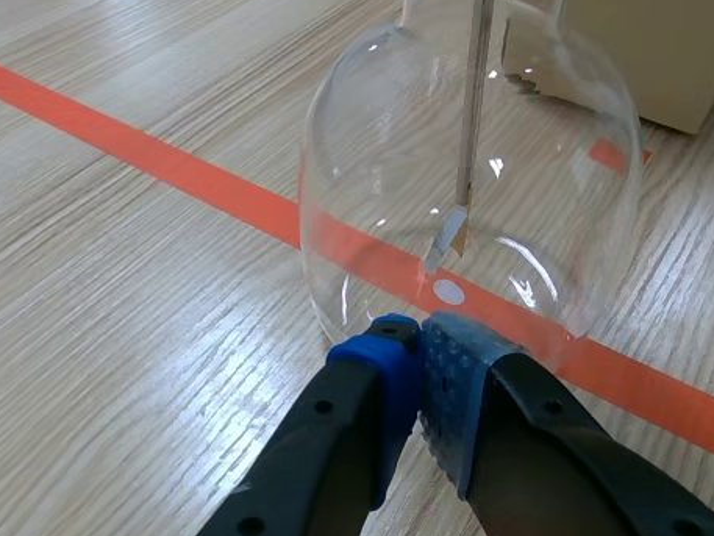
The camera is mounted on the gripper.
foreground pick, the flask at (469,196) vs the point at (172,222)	flask at (469,196)
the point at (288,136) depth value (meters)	0.281
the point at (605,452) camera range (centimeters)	8.8
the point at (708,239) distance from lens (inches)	9.1
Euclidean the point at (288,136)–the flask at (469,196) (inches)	6.2
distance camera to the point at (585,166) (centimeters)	14.8
